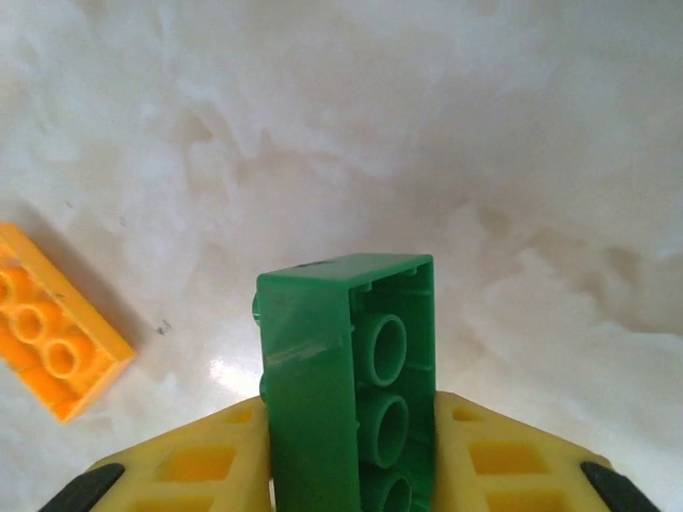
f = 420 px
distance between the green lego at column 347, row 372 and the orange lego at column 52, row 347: 12 cm
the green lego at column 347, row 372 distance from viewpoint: 7 cm
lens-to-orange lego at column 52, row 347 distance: 14 cm
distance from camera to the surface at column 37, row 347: 14 cm
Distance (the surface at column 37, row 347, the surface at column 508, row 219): 16 cm
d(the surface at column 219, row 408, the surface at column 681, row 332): 14 cm
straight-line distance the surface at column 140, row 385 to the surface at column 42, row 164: 8 cm
